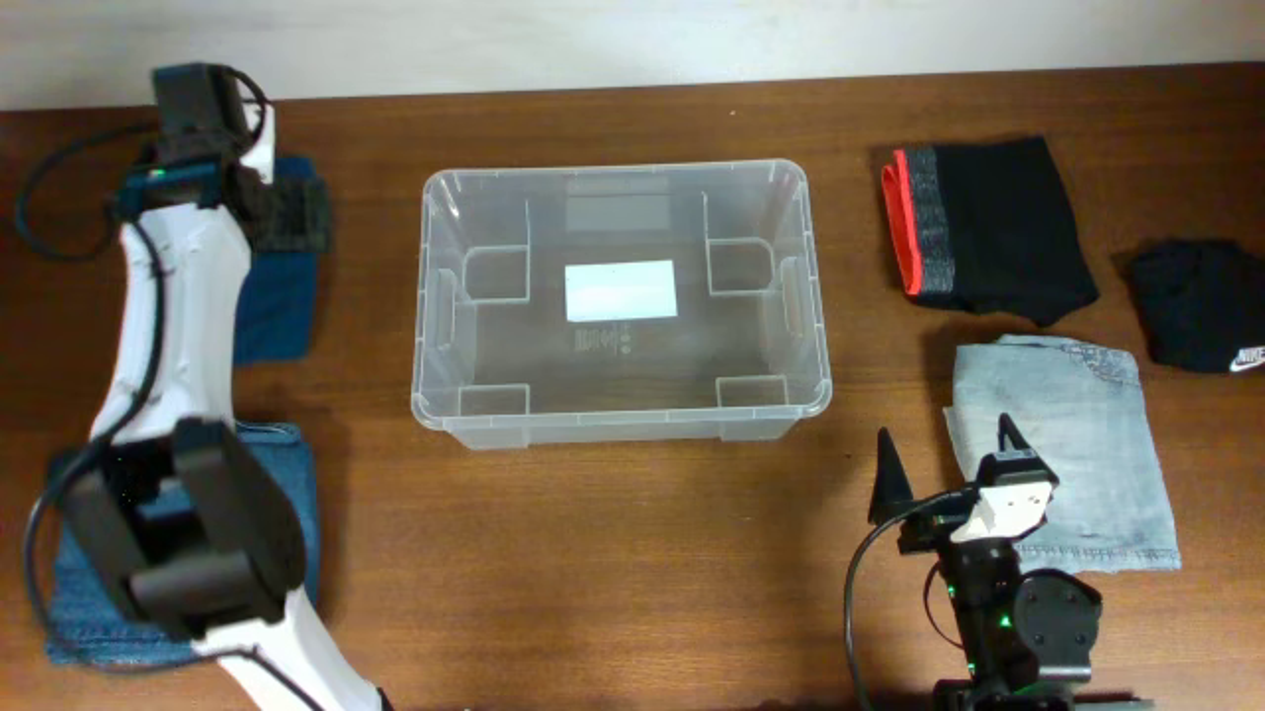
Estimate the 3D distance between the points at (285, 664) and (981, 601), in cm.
49.8
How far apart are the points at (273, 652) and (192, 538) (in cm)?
10.1
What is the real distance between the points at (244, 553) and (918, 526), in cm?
48.1
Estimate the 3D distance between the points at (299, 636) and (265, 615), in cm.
5.7
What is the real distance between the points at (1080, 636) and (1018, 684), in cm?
5.4
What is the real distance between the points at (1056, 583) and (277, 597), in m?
0.50
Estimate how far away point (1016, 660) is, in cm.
61.9
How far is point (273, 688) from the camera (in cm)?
58.1
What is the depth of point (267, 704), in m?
0.59
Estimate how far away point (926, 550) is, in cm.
74.5
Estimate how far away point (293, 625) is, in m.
0.56
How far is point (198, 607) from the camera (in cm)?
50.9
